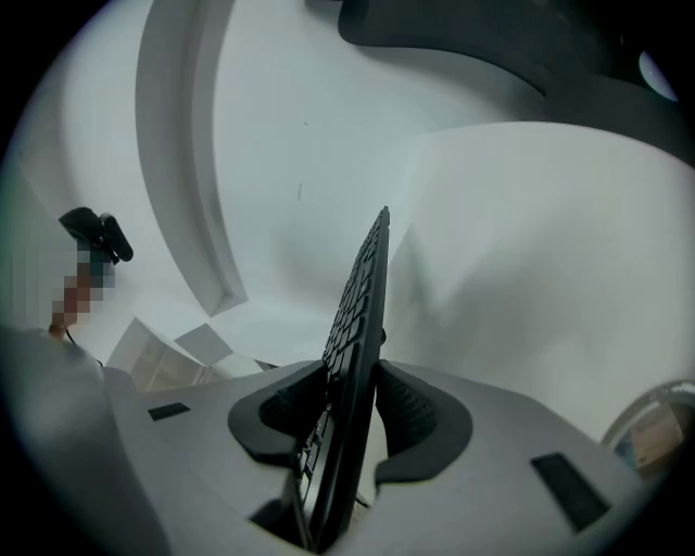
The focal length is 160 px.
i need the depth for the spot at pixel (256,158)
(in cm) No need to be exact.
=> About 32 cm
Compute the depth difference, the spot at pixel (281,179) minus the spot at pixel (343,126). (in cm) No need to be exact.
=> About 7 cm
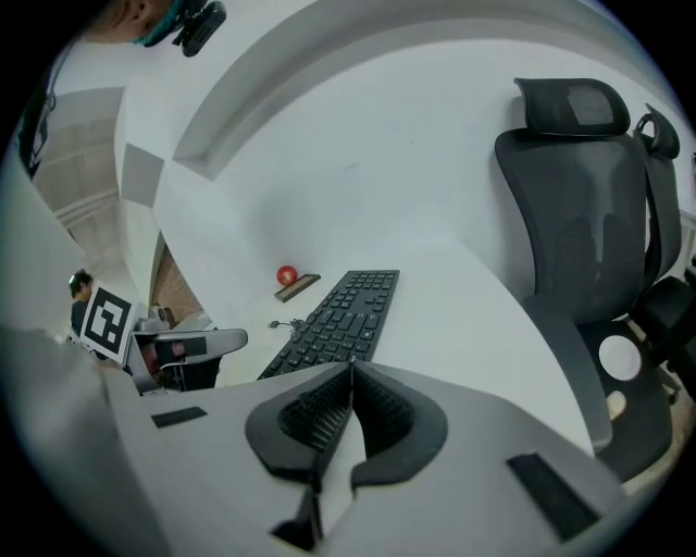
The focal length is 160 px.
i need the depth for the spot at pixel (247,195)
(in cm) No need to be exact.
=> About 56 cm
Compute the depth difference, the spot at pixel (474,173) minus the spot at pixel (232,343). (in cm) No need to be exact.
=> About 16 cm
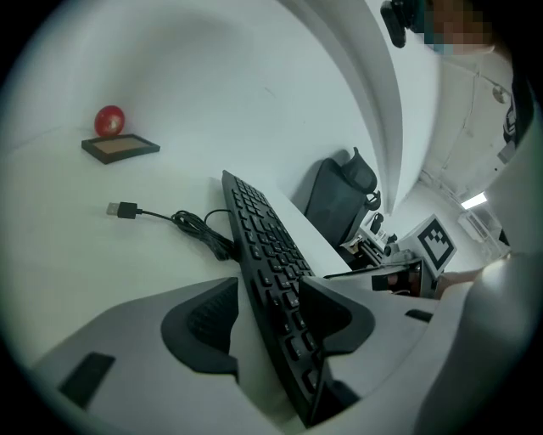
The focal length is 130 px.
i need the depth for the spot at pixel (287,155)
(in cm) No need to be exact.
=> About 50 cm
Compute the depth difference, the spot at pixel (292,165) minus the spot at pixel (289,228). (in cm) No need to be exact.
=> About 25 cm
